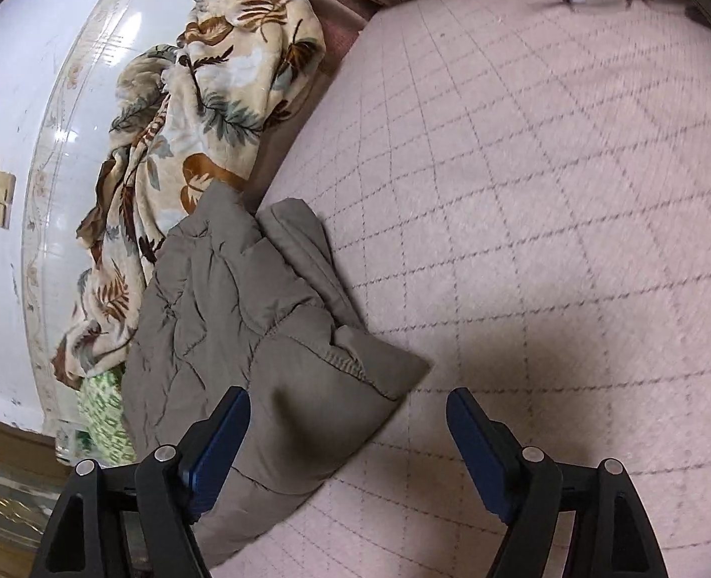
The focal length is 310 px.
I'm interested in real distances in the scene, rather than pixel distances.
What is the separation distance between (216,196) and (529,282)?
0.273 meters

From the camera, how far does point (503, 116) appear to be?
5.92 inches

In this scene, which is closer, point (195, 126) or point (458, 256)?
point (458, 256)

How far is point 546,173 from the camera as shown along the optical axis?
0.125 m

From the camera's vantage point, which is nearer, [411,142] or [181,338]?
[411,142]

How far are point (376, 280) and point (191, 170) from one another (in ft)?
1.203

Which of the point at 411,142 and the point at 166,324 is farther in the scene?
the point at 166,324

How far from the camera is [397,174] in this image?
0.211 m

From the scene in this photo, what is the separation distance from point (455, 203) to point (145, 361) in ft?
1.189

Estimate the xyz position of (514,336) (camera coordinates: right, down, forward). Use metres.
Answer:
(0.070, 0.020, 0.122)

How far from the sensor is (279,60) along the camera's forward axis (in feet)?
1.076

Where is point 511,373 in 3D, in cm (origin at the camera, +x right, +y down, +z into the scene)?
(6.8, 3.6, 11.8)

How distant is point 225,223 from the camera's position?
234 mm

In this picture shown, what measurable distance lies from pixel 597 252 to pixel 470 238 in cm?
6.9

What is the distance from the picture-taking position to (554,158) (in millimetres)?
122

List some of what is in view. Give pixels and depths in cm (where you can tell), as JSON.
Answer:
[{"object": "leaf-print blanket", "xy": [188, 112], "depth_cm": 35.7}, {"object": "jacket", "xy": [253, 323]}]

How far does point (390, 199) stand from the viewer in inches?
8.30

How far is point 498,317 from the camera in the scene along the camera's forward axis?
0.131m
